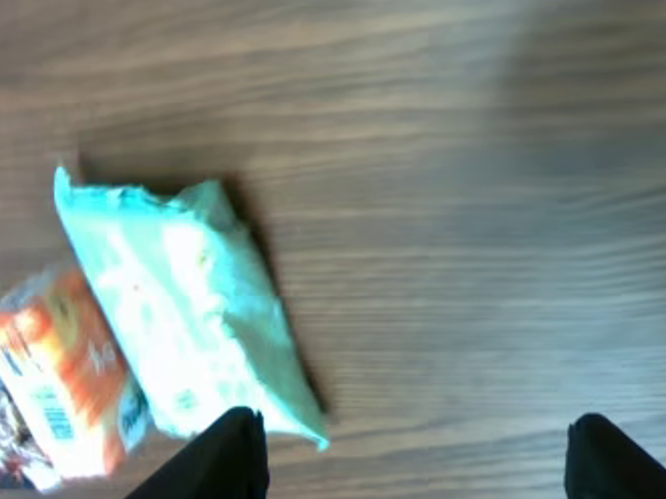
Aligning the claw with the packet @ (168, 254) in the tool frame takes 8.6 cm left and 3.4 cm down.
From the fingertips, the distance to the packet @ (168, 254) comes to 15.1 cm.
